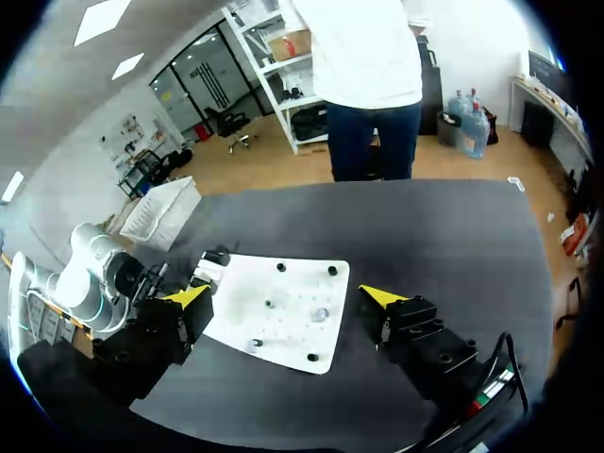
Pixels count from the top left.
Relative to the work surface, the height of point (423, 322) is 17 centimetres.
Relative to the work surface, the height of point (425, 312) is 17 centimetres.
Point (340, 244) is 0 centimetres above the work surface.
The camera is 26 centimetres above the work surface.
